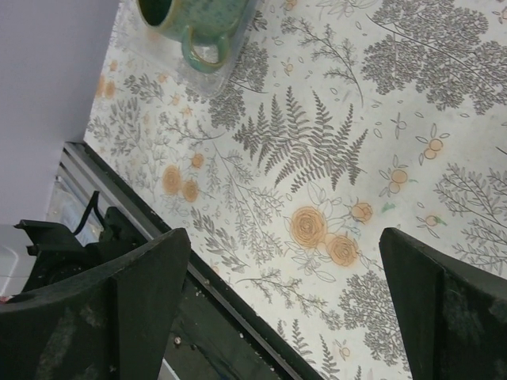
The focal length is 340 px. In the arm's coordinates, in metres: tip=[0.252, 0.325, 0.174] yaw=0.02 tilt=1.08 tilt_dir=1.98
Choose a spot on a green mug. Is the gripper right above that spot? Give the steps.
Green mug: pixel (200, 23)
Going straight down, the gripper lands at: (401, 228)
Error right in the image ≈ -0.169 m
Error up in the image ≈ 0.203 m
Image right, in the arm's axes = (cos(yaw), sin(yaw)) = (cos(0.02), sin(0.02)) = (1.000, 0.020)
Image up, in the arm's axes = (-sin(yaw), cos(yaw)) = (-0.020, 1.000)
Move = error right * image right + error up * image up = -0.169 * (1.000, 0.020) + 0.203 * (-0.020, 1.000) = (-0.173, 0.200) m
Goal = tip + move = (0.252, 0.325) + (-0.173, 0.200) = (0.079, 0.525) m
Length of the move = sqrt((-0.173)^2 + 0.200^2) = 0.264 m
Lined up (within 0.02 m)? 0.264 >= 0.02, so no
